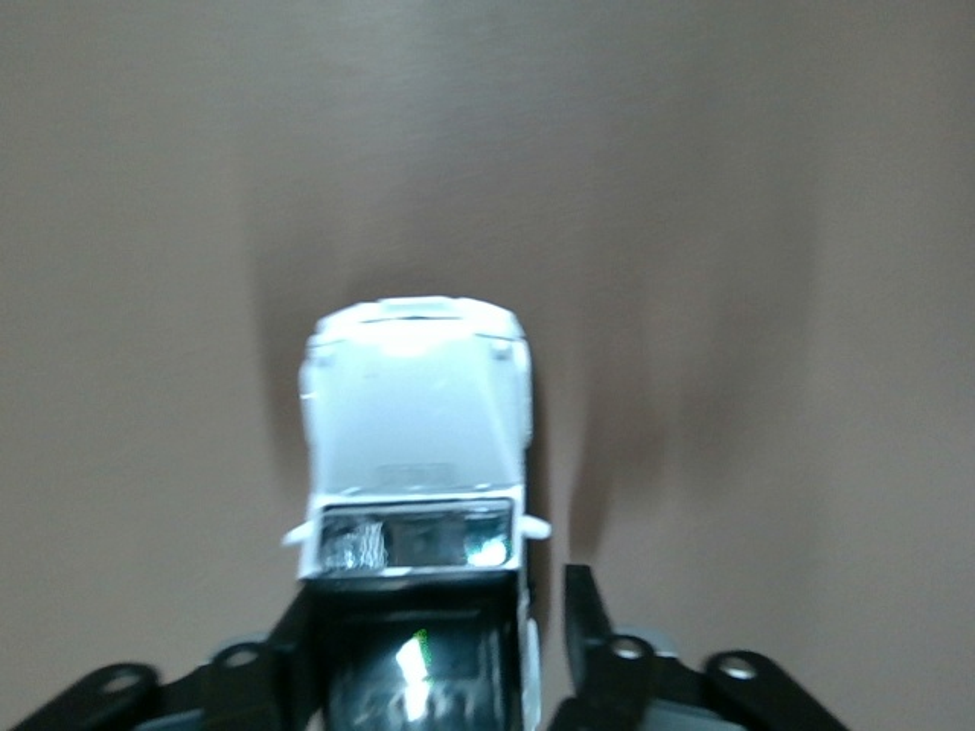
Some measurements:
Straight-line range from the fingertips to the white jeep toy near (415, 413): 7 centimeters.
